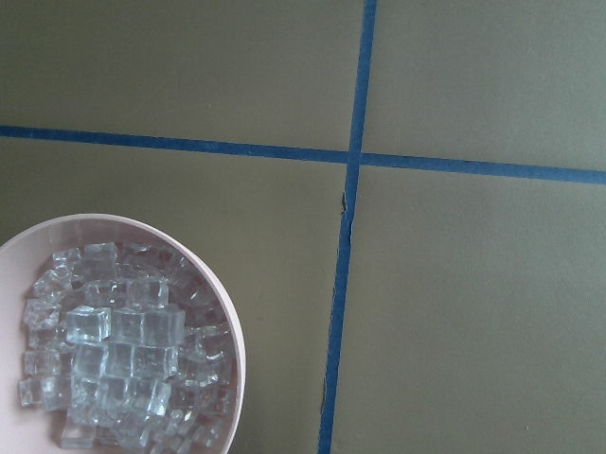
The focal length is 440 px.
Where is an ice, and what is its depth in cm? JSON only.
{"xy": [89, 323], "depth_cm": 31.6}
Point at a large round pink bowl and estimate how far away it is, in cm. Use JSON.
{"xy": [28, 430], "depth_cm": 32.4}
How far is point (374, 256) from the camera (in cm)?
35.6
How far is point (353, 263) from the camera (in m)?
0.357
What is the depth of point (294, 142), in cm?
36.8
